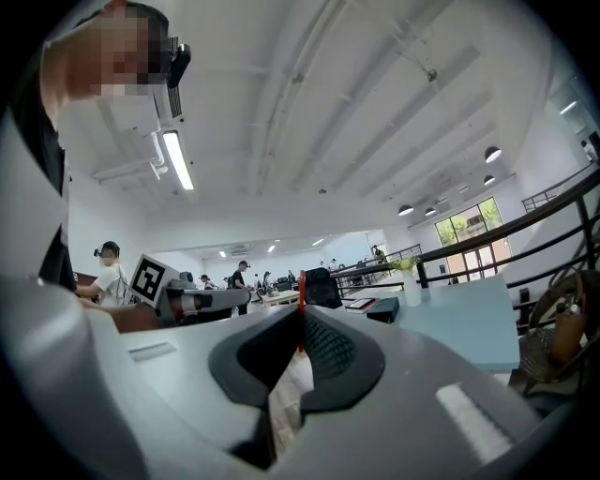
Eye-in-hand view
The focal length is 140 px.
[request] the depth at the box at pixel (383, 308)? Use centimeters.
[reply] 69.6 cm
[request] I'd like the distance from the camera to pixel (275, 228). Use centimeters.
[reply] 373.0 cm
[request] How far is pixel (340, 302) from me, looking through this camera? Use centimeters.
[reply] 161.3 cm
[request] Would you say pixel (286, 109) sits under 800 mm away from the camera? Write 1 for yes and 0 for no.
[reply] 0
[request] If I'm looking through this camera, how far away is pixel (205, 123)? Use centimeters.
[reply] 163.5 cm
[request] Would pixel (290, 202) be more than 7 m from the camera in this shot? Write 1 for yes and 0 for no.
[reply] 0
